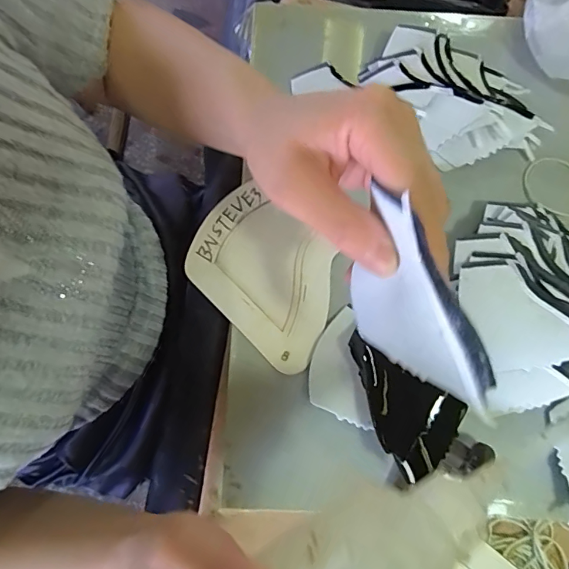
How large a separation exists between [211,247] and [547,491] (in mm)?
299

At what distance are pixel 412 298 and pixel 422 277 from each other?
1.3cm

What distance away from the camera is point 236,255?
0.344m

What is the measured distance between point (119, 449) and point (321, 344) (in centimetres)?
25.5

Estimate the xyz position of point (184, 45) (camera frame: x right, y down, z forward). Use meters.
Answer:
(-0.062, -0.150, 0.293)

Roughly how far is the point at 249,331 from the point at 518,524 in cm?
24.3

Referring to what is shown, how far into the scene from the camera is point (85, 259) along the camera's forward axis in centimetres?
26.6

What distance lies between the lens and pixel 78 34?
296 millimetres

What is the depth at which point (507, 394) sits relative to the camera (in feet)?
0.980

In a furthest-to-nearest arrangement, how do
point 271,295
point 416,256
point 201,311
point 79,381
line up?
point 201,311 > point 271,295 > point 79,381 > point 416,256

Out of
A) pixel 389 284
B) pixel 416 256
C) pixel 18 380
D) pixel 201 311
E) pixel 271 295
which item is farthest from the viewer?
pixel 201 311

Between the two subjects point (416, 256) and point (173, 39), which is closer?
point (416, 256)

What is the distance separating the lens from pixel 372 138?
182mm

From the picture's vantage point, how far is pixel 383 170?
0.179m

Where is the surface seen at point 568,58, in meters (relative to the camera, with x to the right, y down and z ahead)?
(0.217, -0.172, 0.342)

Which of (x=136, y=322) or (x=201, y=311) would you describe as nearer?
(x=201, y=311)

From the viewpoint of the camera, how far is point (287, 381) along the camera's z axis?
0.319m

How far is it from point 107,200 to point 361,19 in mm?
276

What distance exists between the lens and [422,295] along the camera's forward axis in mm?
177

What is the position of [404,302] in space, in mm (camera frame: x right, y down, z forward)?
(51, 8, 188)

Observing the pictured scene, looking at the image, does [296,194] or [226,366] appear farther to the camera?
[226,366]

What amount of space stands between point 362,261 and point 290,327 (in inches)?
5.61

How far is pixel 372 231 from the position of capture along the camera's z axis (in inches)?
7.49
